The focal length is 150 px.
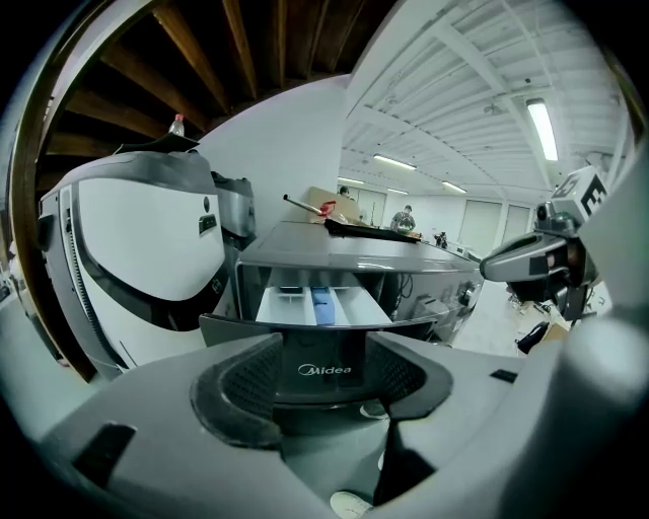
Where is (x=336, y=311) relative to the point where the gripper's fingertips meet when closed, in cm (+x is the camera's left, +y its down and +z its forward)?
(-0.5, 1.7, 8.8)

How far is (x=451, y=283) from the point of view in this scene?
0.254 meters

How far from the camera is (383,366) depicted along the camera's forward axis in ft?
0.238

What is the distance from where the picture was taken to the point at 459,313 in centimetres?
29.6

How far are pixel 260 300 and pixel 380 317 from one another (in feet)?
0.558

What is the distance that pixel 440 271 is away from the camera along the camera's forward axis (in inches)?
9.26

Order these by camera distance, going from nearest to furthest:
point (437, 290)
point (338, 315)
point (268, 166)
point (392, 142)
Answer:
point (338, 315), point (437, 290), point (268, 166), point (392, 142)

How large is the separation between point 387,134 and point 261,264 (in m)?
3.314

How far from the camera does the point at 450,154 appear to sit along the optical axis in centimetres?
224.4

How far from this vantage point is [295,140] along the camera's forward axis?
1.240m

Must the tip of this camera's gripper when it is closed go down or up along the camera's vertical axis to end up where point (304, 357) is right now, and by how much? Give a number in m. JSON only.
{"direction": "down", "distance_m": 0.021}

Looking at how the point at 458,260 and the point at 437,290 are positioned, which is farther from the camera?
the point at 458,260

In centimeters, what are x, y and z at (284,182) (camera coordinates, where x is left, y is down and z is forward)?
(40.7, -74.4, 137.0)

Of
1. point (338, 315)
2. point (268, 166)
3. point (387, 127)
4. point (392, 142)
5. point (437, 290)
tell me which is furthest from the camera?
point (392, 142)

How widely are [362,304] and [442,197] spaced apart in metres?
5.960

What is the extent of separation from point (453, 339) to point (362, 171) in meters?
4.819

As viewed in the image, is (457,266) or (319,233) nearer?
(457,266)

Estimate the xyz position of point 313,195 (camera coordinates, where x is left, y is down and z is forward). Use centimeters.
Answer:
(12.3, -63.1, 143.3)

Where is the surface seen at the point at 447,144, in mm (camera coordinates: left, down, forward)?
(-2233, -2121, 1972)

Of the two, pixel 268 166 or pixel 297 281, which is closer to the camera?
pixel 297 281

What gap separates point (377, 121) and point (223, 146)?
2.313 metres

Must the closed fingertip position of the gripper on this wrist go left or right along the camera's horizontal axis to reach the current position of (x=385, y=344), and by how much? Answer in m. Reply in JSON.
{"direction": "right", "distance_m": 0.024}

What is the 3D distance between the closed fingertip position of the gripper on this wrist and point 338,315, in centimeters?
8.4

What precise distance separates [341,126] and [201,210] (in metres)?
1.661

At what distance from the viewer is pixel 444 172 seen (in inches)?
121.92

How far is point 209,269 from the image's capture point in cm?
44.9

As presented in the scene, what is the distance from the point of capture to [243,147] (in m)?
1.123
